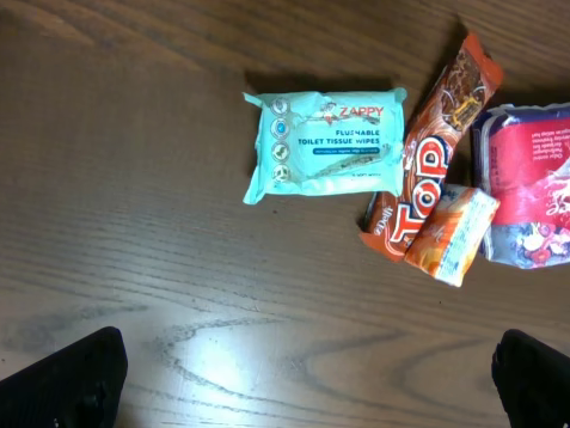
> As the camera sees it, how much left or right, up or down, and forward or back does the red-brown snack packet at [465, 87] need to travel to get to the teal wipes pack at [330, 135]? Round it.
left: 10 cm, down: 4 cm, back: 2 cm
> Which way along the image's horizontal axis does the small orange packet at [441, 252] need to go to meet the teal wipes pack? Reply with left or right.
left
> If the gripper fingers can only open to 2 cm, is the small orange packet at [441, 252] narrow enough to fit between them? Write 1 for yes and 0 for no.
0
